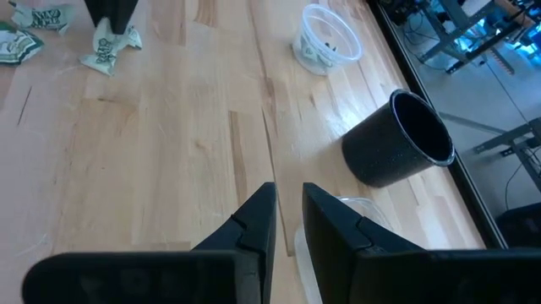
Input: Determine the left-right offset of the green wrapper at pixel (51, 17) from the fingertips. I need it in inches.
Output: Left: 7.9 inches.
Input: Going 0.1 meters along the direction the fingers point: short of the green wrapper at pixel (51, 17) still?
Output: Yes.
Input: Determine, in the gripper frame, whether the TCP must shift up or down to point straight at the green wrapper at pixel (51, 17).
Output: Up.
